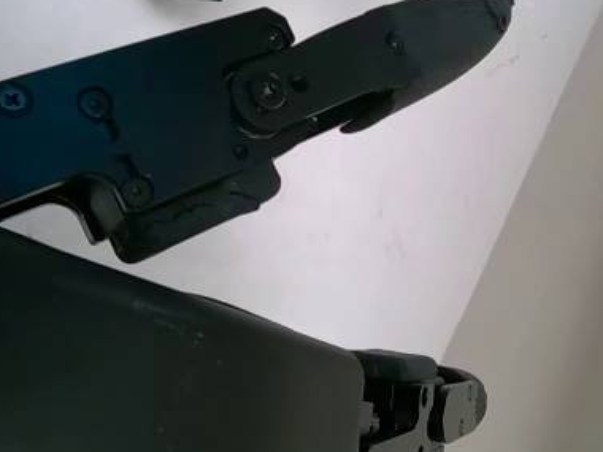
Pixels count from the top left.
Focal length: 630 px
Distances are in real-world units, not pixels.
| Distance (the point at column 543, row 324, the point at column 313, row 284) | 60 cm |
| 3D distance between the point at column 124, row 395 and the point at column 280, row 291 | 35 cm |
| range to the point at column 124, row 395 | 6 cm |
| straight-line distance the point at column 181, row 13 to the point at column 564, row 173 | 87 cm |
